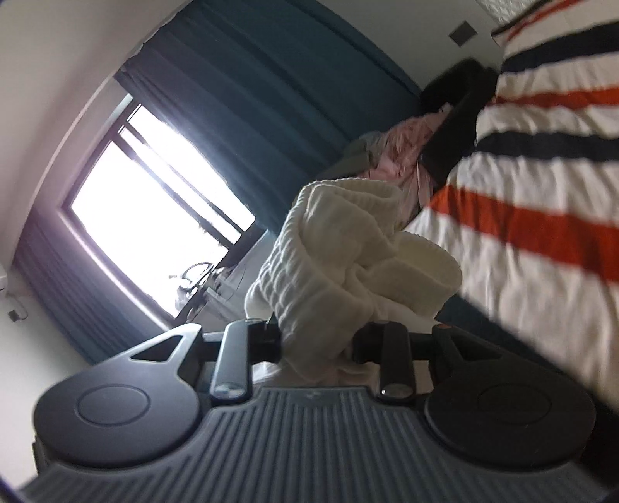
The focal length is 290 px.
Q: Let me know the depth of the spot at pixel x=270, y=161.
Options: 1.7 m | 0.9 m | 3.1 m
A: 1.7 m
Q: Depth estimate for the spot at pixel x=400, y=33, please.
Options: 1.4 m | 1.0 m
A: 1.4 m
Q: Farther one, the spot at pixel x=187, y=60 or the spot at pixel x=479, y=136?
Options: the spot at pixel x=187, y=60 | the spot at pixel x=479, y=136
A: the spot at pixel x=187, y=60
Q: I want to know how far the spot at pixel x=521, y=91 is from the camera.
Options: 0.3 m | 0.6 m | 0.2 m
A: 0.6 m
